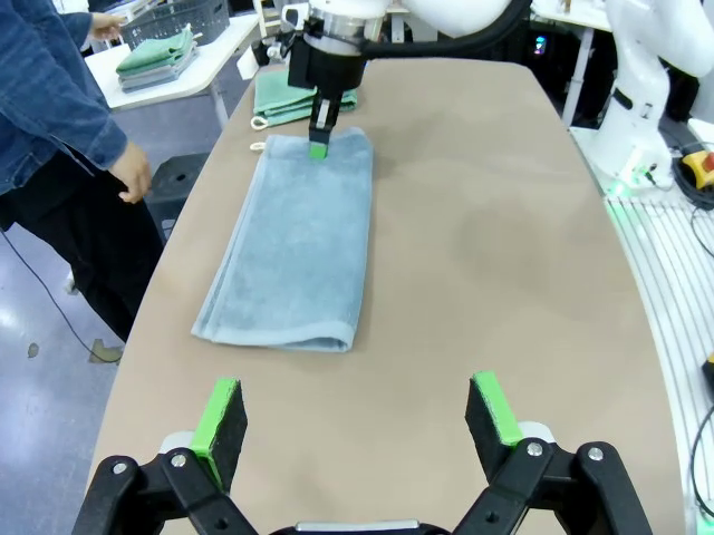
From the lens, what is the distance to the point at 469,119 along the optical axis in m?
0.62

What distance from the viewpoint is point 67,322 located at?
1.51 m

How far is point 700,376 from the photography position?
45.7 centimetres

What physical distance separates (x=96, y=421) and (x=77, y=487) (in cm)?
27.5

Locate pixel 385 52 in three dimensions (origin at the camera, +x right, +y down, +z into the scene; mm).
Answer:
(32, -238, 388)

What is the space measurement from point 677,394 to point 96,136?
0.99 meters

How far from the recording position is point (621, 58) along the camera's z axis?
577mm

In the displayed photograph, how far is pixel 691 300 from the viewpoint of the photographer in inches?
21.30

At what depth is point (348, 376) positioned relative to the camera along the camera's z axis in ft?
1.22

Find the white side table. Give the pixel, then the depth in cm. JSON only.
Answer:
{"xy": [213, 62], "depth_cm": 89.7}

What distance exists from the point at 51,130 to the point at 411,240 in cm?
58.1

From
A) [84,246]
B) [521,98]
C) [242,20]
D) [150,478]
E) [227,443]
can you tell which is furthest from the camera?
[242,20]

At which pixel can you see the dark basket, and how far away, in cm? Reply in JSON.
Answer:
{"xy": [183, 17], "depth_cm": 91.6}

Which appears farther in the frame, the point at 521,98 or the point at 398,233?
the point at 521,98

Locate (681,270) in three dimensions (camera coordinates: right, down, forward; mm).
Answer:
(605, -9, 580)

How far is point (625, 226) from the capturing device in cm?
65.1

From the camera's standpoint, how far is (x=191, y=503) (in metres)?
0.07

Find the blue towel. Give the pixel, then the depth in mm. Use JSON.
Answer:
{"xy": [295, 240], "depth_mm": 481}

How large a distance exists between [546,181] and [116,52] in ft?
4.76
